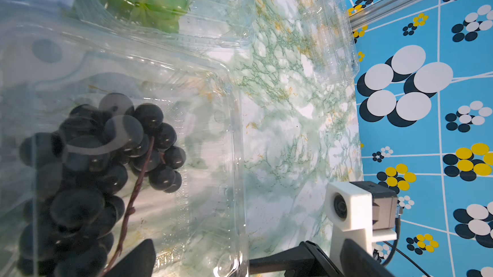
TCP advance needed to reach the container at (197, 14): 18.7 centimeters
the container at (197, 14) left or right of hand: left
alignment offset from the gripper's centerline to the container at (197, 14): 5.1 centimeters to the left; 11.0 centimeters up
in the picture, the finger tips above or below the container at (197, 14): below
